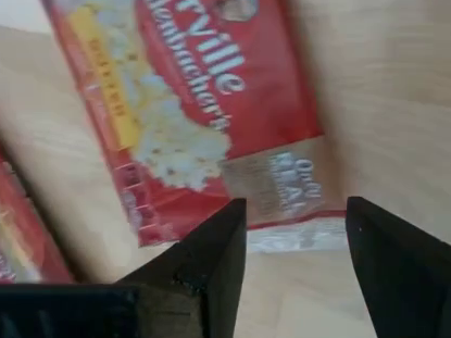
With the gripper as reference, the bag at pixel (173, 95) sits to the left.
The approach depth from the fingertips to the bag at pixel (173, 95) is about 0.04 m.
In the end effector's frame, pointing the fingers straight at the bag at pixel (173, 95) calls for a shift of 0.05 m left and 0.03 m up.
